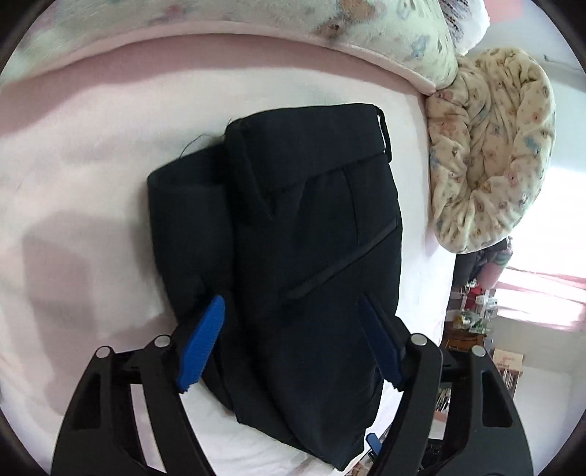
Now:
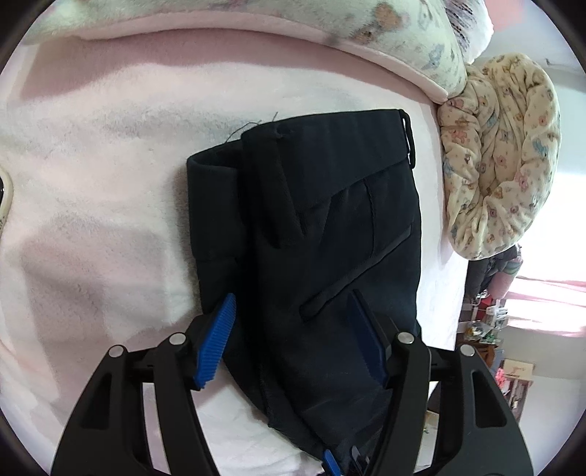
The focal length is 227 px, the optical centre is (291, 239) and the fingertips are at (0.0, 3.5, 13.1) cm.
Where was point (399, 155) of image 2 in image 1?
[375, 147]
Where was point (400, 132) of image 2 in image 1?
[376, 127]
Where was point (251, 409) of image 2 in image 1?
[220, 407]
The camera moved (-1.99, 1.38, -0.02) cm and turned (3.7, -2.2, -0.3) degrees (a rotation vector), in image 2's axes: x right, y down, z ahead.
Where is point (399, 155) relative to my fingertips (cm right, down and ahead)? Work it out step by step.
Match in image 1: (375, 147)
Lens distortion: too large to triangulate
Depth by eye ≈ 14.6 cm
Right of the camera ≈ 8.0 cm
Down from the camera ≈ -6.3 cm
Offset = (right, down, depth) − fingertips = (8.0, -6.3, 14.6) − (0.0, 3.5, 13.1) = (8.0, -9.8, 1.5) cm
Between the fingers? no
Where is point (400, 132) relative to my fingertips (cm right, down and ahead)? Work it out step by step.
Match in image 1: (376, 127)
Lens distortion: too large to triangulate
Depth by eye ≈ 14.6 cm
Right of the camera ≈ 8.4 cm
Down from the camera ≈ -8.3 cm
Offset = (right, down, depth) − fingertips = (8.4, -8.3, 14.6) − (0.0, 3.5, 13.1) = (8.4, -11.8, 1.5) cm
Between the fingers? no
